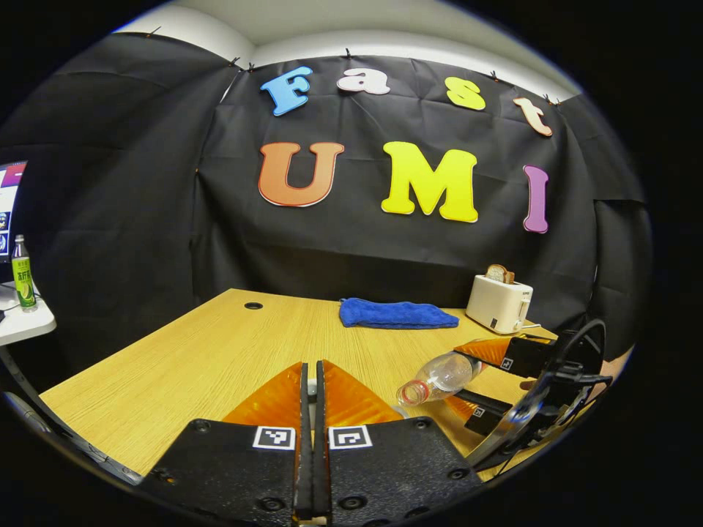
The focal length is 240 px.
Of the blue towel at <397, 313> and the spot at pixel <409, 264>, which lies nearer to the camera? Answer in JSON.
{"result": "blue towel at <397, 313>"}
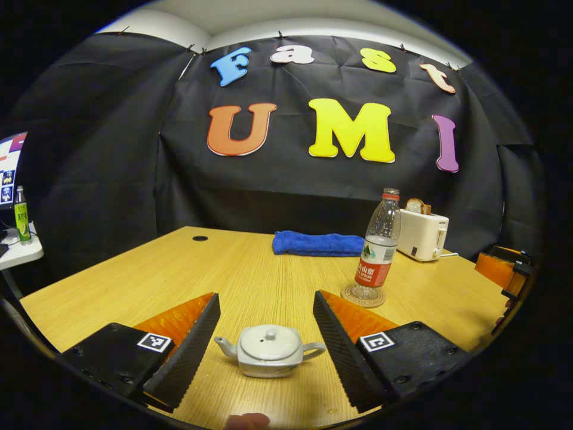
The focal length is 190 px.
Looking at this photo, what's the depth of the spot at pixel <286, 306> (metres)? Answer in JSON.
{"result_m": 0.260}
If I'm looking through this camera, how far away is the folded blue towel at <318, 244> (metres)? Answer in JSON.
{"result_m": 0.514}
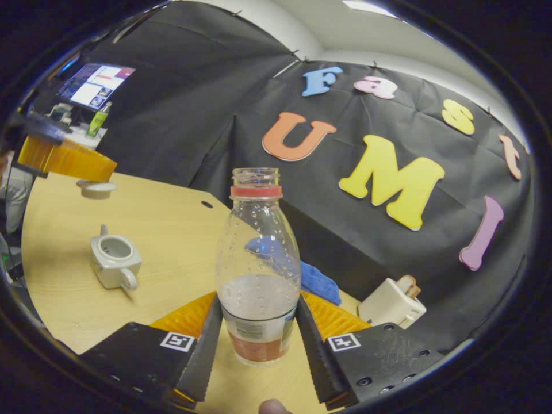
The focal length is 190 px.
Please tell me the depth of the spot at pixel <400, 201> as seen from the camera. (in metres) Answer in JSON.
{"result_m": 0.601}
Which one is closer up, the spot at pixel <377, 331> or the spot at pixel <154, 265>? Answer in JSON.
{"result": "spot at pixel <377, 331>"}
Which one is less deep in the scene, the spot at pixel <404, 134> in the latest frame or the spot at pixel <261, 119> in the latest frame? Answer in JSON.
{"result": "spot at pixel <404, 134> in the latest frame"}
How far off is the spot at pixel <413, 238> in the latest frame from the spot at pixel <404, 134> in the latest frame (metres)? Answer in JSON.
{"result_m": 0.500}
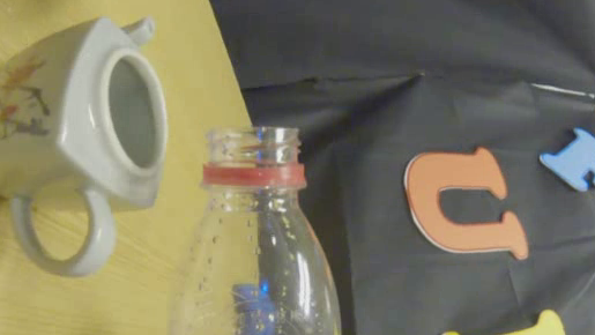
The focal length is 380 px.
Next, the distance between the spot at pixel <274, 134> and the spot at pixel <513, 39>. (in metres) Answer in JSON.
{"result_m": 1.058}
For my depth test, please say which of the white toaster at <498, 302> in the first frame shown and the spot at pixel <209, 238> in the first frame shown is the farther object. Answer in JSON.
{"result": "spot at pixel <209, 238> in the first frame shown"}
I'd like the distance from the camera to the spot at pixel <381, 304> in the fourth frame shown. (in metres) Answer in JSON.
{"result_m": 0.657}
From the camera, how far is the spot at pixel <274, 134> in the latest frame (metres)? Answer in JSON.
{"result_m": 0.106}
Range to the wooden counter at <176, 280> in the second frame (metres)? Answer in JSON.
{"result_m": 0.280}
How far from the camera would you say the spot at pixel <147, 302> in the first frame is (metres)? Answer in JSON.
{"result_m": 0.532}
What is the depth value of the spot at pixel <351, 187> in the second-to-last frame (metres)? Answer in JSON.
{"result_m": 0.698}
